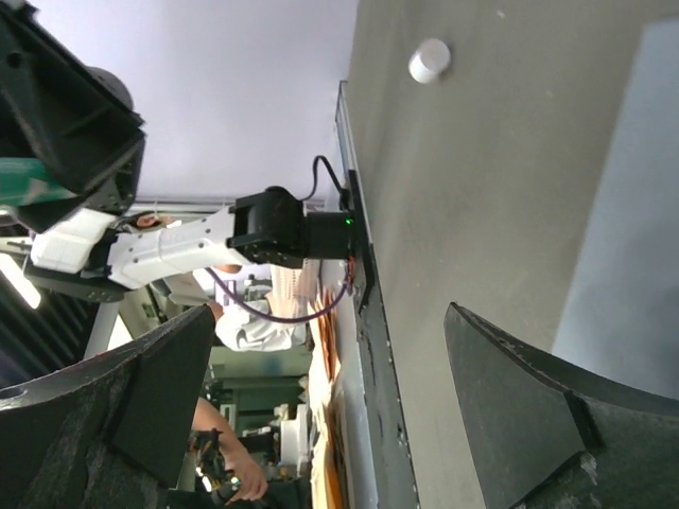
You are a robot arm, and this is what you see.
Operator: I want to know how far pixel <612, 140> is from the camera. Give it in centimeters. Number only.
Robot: 13.2
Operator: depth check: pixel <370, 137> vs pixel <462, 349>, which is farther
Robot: pixel <370, 137>
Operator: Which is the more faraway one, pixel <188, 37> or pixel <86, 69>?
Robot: pixel <188, 37>
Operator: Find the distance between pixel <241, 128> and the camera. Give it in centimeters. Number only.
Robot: 75.1
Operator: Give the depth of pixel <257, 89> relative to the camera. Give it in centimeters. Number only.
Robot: 69.3
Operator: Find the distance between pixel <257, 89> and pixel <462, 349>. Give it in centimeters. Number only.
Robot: 66.7
